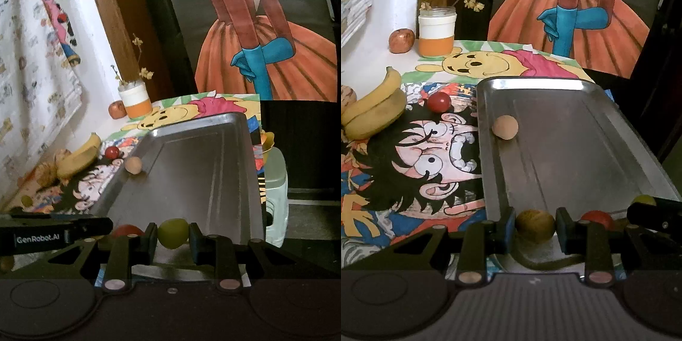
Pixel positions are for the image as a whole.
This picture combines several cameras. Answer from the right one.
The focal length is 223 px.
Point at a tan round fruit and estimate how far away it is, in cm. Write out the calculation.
Location: (505, 127)
Endpoints: (494, 121), (517, 133)
Apparent size = √((517 − 494)² + (133 − 121)²) = 26 px
Real size ≈ 2.8 cm
Depth = focal length × real size ÷ apparent size = 223 × 2.8 ÷ 26 = 24.0 cm
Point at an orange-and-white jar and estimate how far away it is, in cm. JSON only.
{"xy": [437, 32], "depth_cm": 36.8}
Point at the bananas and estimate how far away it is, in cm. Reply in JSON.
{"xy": [373, 110], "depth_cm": 20.2}
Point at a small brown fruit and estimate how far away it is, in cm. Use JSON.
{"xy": [535, 225], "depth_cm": 13.6}
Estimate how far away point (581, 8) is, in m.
0.634
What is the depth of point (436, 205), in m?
0.173
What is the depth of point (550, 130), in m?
0.279
